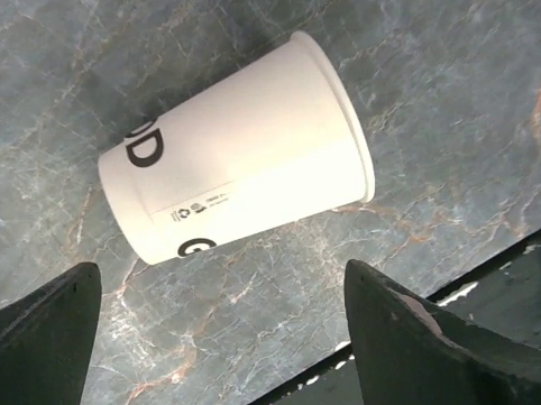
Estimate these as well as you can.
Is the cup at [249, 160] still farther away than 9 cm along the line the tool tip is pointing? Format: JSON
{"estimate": false}
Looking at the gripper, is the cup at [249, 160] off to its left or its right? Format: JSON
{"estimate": "right"}
